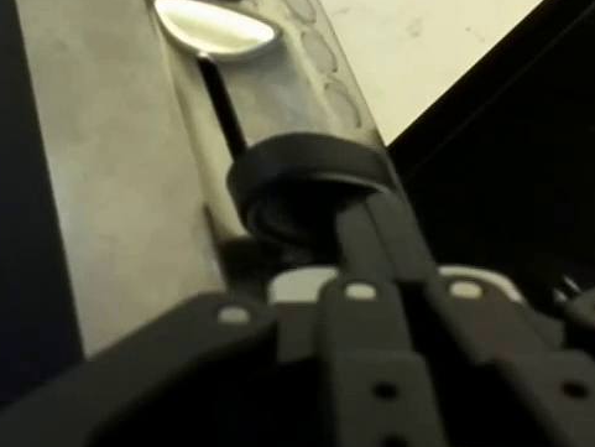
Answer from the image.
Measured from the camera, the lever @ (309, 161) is 17.6 cm away.
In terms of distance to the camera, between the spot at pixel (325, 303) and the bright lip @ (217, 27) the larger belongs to the bright lip @ (217, 27).
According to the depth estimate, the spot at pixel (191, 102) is 20.3 cm from the camera.
